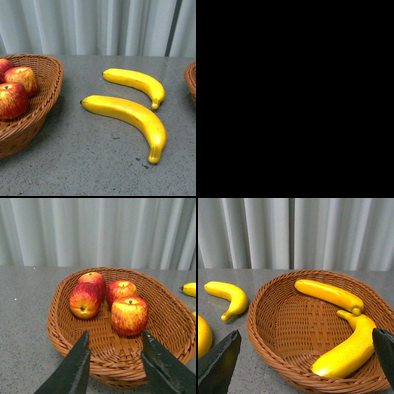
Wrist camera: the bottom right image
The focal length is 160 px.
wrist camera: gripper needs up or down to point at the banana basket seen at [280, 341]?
Head down to aim at the banana basket seen at [280, 341].

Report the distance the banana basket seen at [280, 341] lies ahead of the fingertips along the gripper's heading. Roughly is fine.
Approximately 14 cm.

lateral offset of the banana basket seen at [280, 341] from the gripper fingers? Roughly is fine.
From here, 2 cm to the left.

